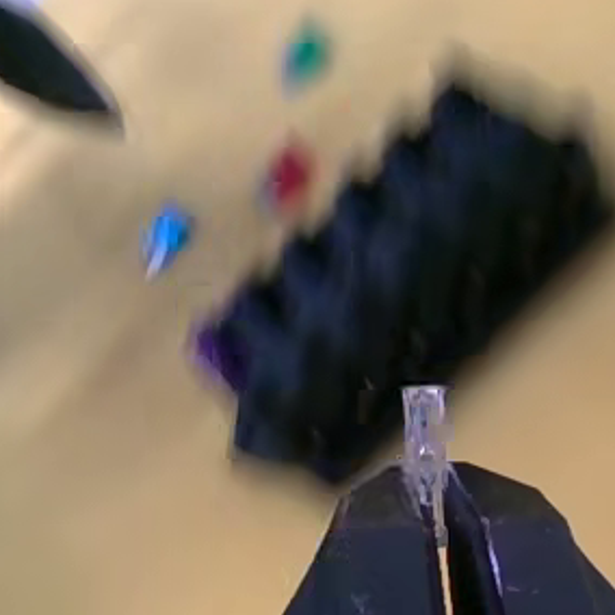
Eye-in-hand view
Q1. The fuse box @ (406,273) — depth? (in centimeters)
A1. 19.5

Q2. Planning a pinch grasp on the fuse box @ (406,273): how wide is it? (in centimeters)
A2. 5.1

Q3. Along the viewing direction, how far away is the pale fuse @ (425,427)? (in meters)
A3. 0.100

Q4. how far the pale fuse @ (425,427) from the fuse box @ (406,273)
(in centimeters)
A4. 10.2

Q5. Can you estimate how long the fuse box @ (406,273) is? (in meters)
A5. 0.106

